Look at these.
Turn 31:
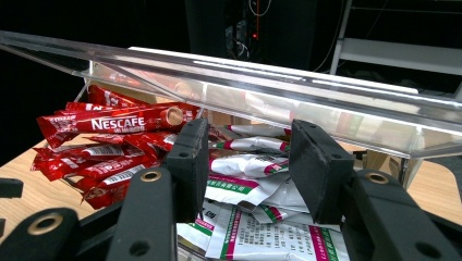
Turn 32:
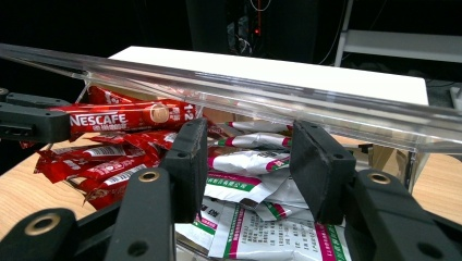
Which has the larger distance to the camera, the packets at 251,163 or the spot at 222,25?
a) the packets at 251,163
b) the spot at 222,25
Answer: b
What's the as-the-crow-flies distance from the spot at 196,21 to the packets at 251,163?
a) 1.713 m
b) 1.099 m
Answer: b
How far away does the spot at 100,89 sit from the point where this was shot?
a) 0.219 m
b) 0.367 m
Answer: a
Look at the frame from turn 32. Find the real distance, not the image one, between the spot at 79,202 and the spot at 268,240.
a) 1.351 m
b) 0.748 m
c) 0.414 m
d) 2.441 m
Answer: c
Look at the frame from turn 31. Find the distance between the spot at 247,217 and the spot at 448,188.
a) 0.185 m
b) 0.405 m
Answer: b
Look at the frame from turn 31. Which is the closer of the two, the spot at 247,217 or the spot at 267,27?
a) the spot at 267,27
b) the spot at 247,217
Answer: b
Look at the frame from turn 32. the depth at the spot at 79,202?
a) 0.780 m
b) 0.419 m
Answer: b
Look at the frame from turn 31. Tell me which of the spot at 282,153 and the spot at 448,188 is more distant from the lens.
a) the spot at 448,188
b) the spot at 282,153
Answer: a
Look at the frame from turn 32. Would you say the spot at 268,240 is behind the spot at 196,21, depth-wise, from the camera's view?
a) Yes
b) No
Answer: b
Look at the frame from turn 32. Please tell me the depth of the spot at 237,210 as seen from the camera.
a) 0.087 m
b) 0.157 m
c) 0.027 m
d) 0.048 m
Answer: b
